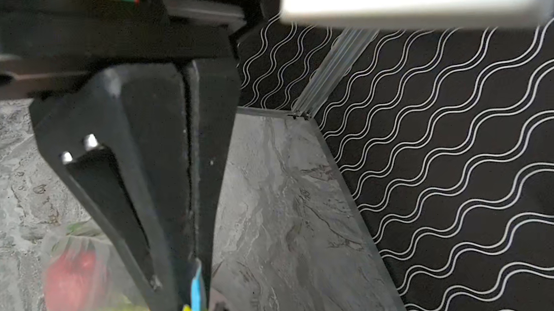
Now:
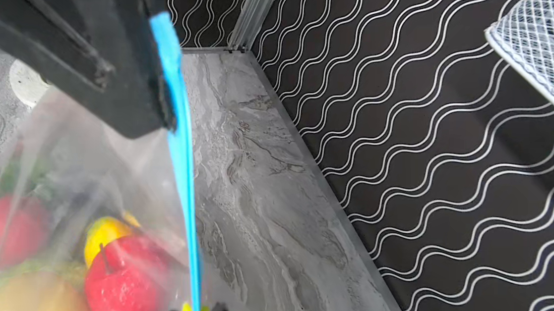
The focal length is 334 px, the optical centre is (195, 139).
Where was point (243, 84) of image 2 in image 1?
[306, 152]
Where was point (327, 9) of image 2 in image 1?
[399, 94]
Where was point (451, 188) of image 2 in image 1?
[527, 301]
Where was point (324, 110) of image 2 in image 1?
[387, 190]
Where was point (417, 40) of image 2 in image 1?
[496, 142]
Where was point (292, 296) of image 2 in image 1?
out of view
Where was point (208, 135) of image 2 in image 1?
[270, 198]
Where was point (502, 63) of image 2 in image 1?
out of view
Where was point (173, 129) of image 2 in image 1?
moved
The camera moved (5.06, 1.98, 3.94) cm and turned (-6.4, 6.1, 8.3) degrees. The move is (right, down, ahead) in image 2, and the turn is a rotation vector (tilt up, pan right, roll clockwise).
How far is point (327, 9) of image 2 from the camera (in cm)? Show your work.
In image 1: (399, 94)
Lens distortion: small, but non-square pixels can throw off triangulation
Depth by eye ~ 55.5 cm
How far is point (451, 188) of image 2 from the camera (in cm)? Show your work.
In image 1: (527, 301)
Lens distortion: small, but non-square pixels can throw off triangulation
Depth by eye ~ 41.5 cm
